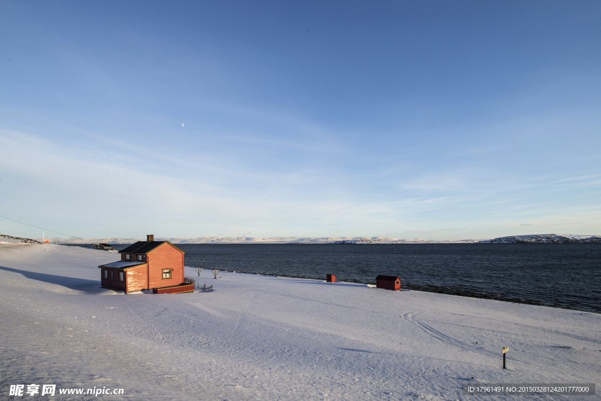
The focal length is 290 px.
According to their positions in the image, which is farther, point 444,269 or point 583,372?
point 444,269

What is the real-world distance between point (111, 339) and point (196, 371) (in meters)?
7.63

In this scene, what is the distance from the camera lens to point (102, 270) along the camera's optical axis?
35.9 m

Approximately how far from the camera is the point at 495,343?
19531 mm

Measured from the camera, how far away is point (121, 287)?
33.7 m

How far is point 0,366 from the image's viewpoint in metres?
11.1

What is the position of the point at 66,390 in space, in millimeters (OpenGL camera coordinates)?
(-7810, -6350, -9594)

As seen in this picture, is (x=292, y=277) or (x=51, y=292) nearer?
(x=51, y=292)

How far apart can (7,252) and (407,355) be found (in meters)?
106

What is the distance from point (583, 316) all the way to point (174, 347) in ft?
121

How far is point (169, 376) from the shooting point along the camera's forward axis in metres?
12.8

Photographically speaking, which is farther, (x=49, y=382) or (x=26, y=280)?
(x=26, y=280)

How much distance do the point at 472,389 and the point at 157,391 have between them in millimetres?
13288

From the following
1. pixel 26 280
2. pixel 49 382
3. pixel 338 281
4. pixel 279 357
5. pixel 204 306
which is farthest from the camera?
pixel 338 281

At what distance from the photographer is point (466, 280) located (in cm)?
5525

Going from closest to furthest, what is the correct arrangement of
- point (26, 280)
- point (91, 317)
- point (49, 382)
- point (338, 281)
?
1. point (49, 382)
2. point (91, 317)
3. point (26, 280)
4. point (338, 281)

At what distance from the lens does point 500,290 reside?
1751 inches

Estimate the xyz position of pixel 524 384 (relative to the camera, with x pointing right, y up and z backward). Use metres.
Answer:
(10.55, -8.68, -13.53)

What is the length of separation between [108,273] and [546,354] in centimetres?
4245

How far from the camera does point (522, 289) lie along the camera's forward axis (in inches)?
1756

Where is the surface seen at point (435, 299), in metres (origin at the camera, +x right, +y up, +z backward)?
(16.42, -12.09, -35.03)

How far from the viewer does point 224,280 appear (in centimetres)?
4781

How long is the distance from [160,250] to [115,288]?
632 centimetres
